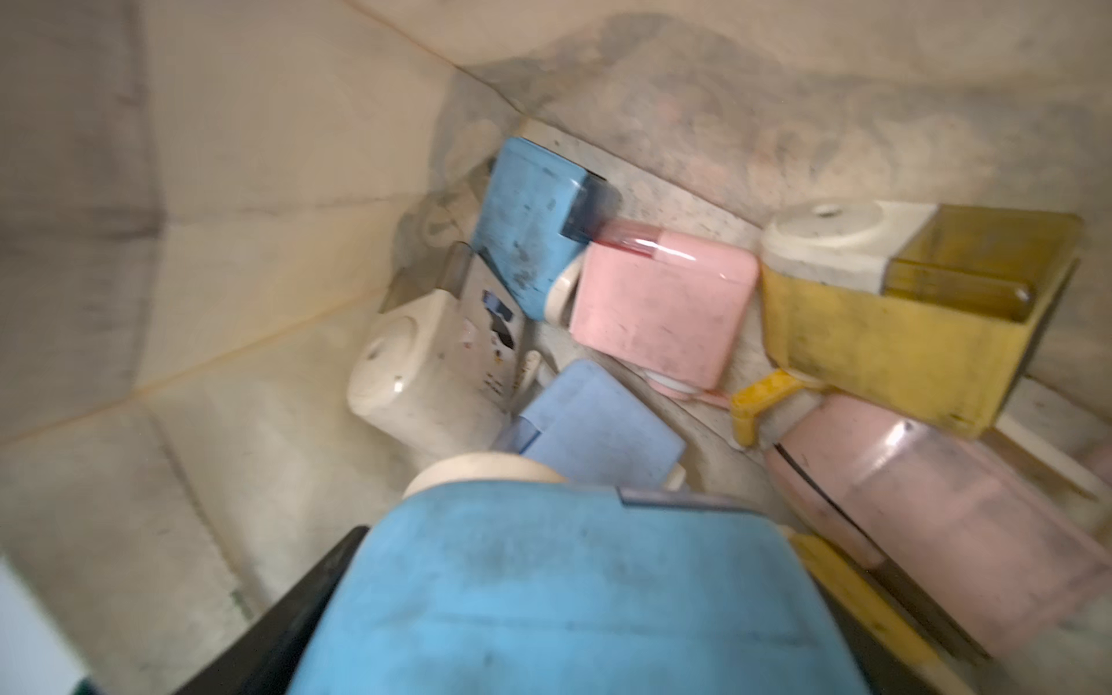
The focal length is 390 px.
Keeping the pink sharpener seen at (666, 285) visible while masking the yellow sharpener seen at (913, 295), from which side of the image should a card slide in: left or right? Return JSON.
=> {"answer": "right"}
Which side of the pink sharpener seen at (666, 285), right or left from the camera's view, can a gripper come in from sideways with no risk of bumping the yellow sharpener seen at (913, 295)? Return JSON.
=> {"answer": "left"}
